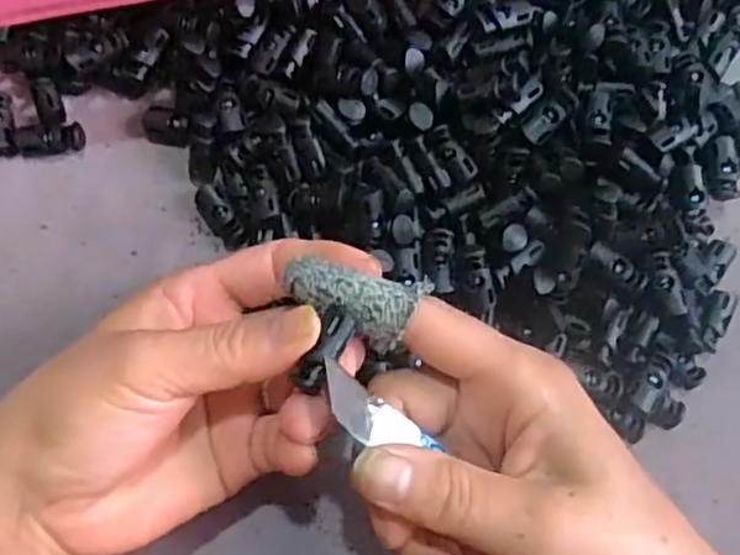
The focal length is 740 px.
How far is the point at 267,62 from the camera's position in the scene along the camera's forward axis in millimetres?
321

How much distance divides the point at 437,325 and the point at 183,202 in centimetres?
15.0

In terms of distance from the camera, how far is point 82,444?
0.722 ft

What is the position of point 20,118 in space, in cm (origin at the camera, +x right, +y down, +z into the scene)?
(-15.7, -7.2, 33.3)

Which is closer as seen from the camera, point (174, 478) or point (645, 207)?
point (174, 478)

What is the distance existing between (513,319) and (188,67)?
17.6cm

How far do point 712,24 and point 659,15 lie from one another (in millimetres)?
30

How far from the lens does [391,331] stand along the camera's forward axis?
234mm

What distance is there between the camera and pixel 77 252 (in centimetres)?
32.4

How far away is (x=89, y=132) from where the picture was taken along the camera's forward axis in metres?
0.333

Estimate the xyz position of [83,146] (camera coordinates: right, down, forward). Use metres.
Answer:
(-0.128, -0.059, 0.331)

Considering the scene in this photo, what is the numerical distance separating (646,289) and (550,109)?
0.085 meters

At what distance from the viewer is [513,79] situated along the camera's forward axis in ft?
0.978

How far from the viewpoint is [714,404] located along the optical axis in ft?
1.034

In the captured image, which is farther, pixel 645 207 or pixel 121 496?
pixel 645 207

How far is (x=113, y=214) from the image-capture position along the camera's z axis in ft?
1.076

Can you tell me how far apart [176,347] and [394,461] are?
0.243 ft

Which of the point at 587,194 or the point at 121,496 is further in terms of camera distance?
the point at 587,194

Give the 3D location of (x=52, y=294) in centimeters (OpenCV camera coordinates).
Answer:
(-13.5, 0.7, 32.0)

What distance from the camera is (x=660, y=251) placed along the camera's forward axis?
30.4 cm

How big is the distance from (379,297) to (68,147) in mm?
179
